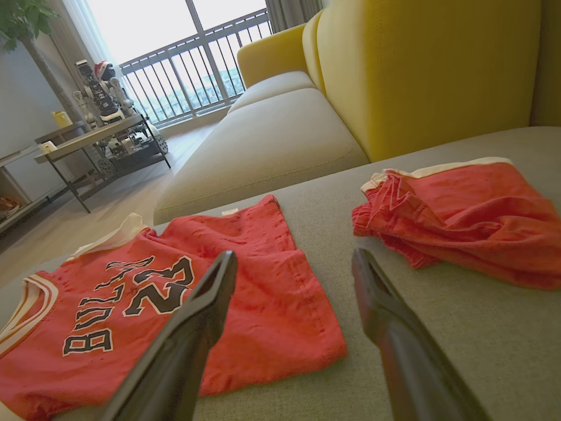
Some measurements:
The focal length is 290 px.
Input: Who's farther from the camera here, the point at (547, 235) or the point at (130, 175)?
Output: The point at (130, 175).
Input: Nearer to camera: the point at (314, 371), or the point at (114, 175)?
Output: The point at (314, 371).
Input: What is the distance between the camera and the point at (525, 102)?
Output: Roughly 0.492 metres.
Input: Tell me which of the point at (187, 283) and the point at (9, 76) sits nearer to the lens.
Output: The point at (187, 283).
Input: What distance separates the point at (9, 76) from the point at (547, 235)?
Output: Roughly 3.537 metres.
